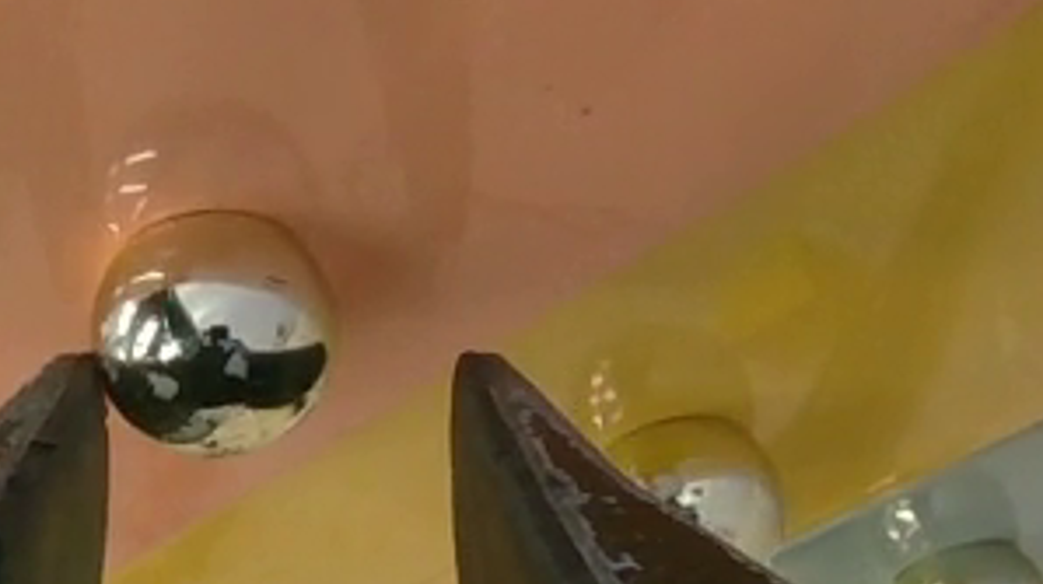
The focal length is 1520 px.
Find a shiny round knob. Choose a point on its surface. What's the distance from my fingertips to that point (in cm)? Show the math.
Where the fingertips would meet: at (282, 380), depth ≈ 14.9 cm
Shiny round knob: at (215, 309), depth ≈ 13.2 cm
Forward = object depth − fingertip depth = 13.2 − 14.9 = -1.7 cm
Right of the fingertips ≈ -0.5 cm
Down from the fingertips ≈ -0.8 cm
Total distance = √(forward² + right² + down²) = √((-1.7)² + (-0.5)² + (-0.8)²) = 1.9 cm
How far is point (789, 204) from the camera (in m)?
0.146
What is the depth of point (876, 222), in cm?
15.0
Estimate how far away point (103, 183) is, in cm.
13.2
